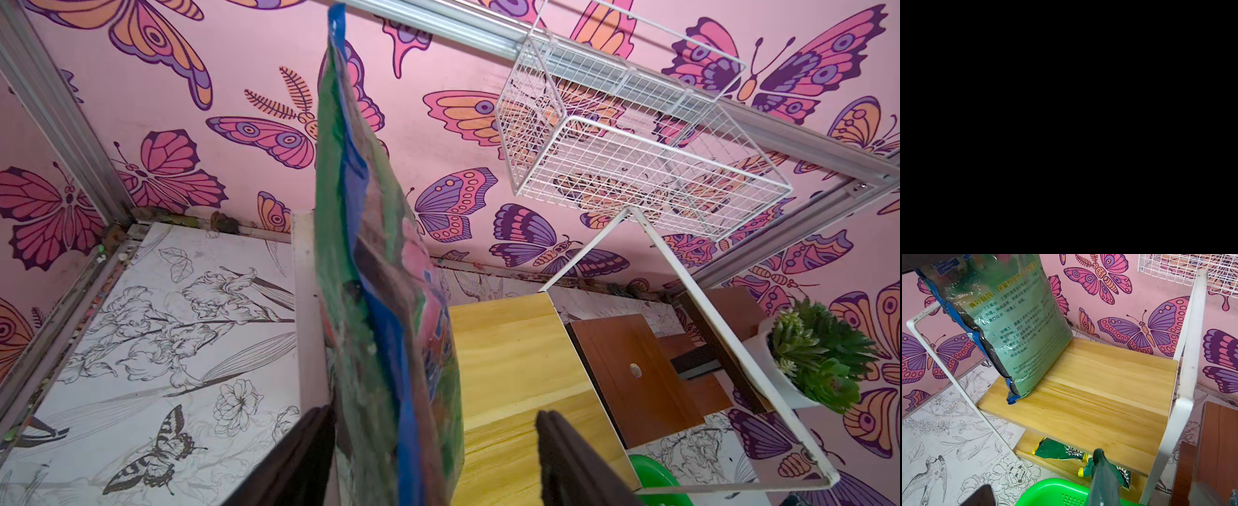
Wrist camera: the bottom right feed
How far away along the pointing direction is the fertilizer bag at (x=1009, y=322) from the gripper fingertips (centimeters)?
~20.9 cm
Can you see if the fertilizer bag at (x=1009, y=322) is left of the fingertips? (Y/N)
Y
